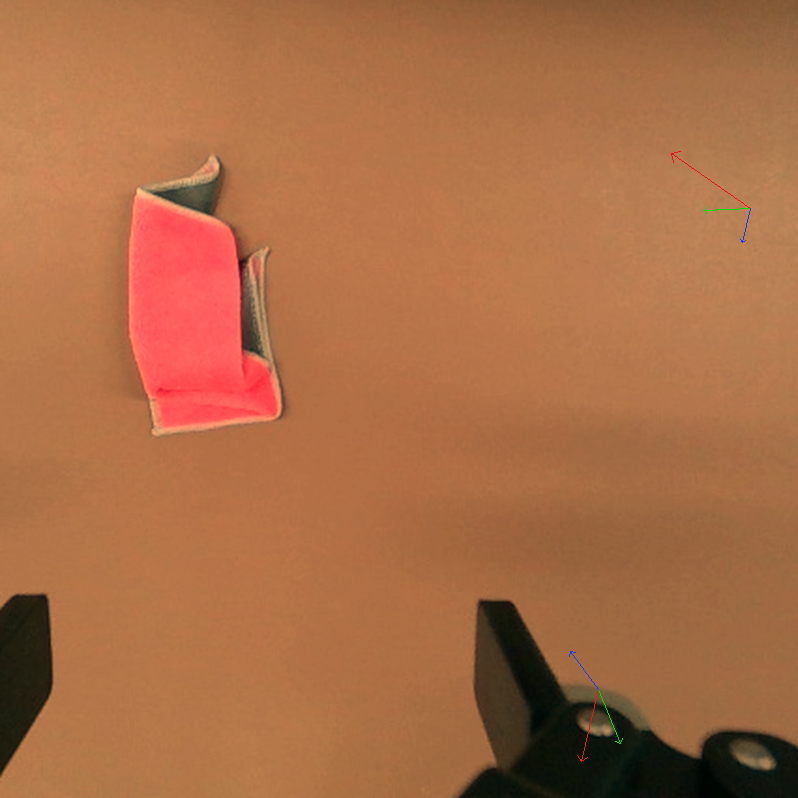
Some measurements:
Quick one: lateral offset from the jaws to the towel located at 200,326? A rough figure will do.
Roughly 0.07 m to the left for the towel located at 200,326.

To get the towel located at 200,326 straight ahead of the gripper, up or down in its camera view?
The gripper should go up.

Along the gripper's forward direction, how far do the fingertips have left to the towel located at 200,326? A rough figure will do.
0.38 m or so.

